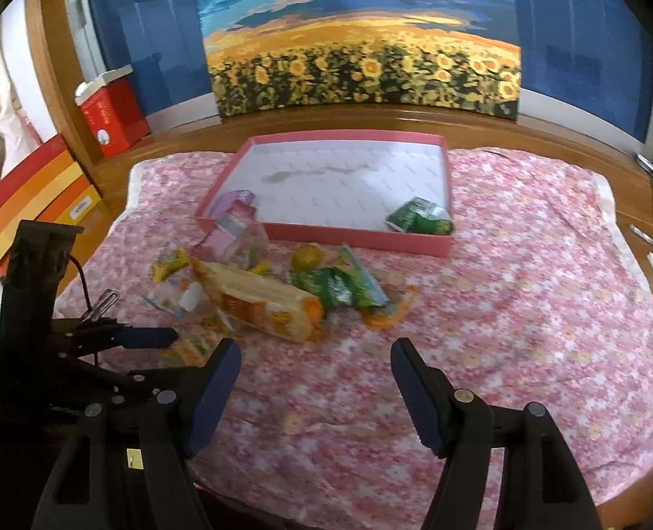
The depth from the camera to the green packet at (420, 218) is 22.1 centimeters.
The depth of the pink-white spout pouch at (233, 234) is 19.7 centimeters.
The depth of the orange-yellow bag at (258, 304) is 17.0 centimeters.
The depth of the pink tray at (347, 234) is 24.4 centimeters.
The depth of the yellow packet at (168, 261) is 26.3 centimeters.
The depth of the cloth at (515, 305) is 18.6 centimeters.
